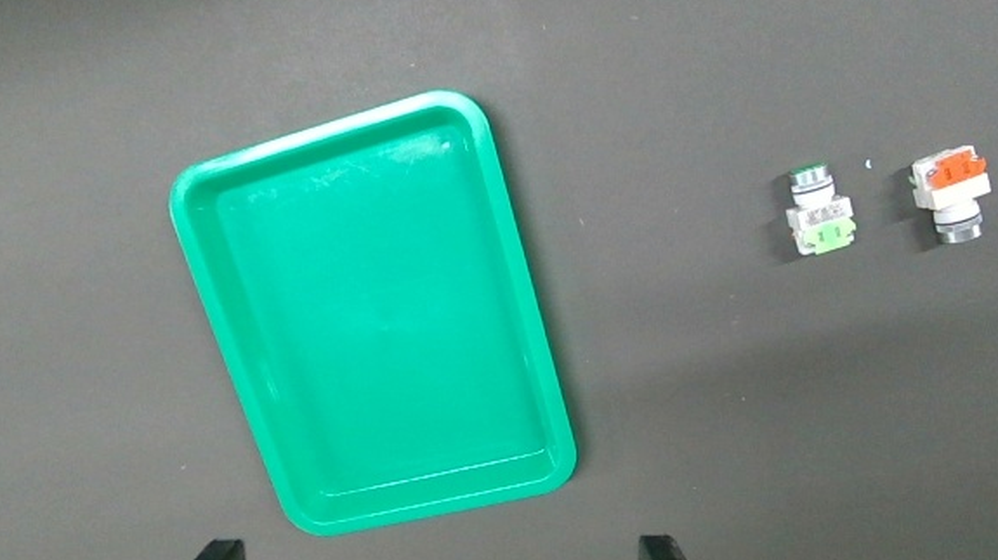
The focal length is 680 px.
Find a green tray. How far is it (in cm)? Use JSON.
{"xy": [353, 243], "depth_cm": 54.9}
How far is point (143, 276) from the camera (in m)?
0.578
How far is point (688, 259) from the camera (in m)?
0.526
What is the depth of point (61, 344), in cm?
60.4
